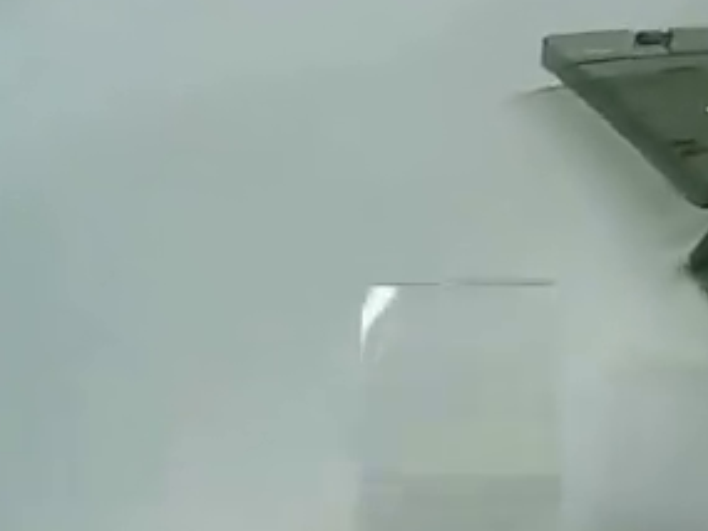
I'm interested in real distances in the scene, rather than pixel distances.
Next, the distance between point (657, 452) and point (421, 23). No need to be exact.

Estimated: 26 centimetres.

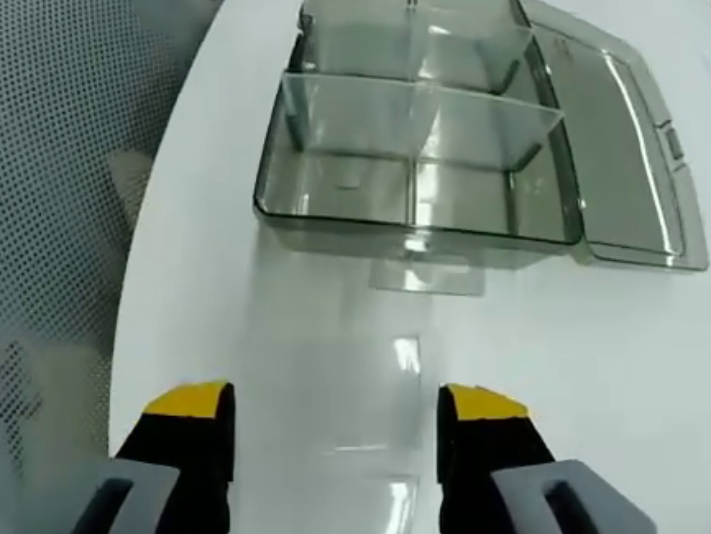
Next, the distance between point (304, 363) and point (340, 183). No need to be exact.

Estimated: 8 centimetres.

